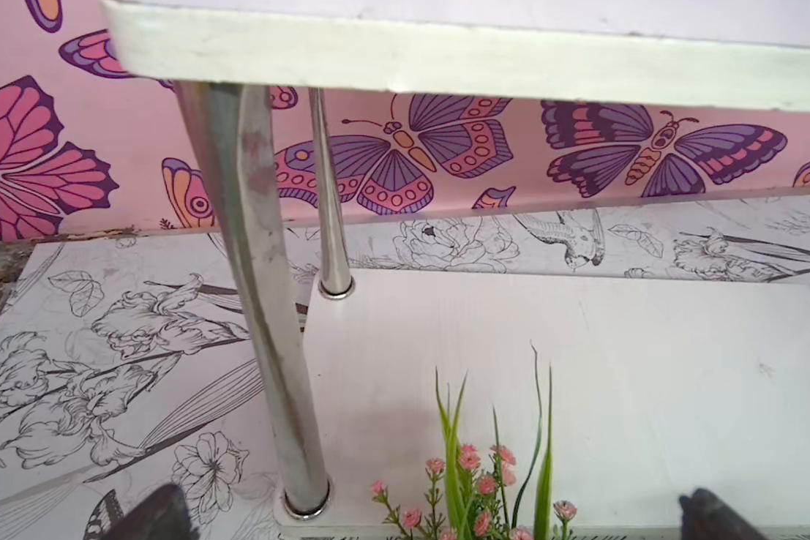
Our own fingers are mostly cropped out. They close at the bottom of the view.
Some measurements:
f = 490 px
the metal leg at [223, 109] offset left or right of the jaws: 54mm to the left
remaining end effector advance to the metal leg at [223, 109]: 63mm
